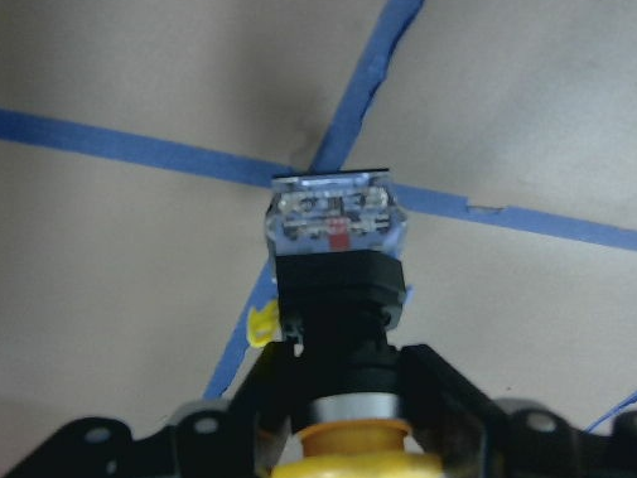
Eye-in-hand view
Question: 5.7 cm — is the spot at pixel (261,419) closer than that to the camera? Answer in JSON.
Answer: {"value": false}

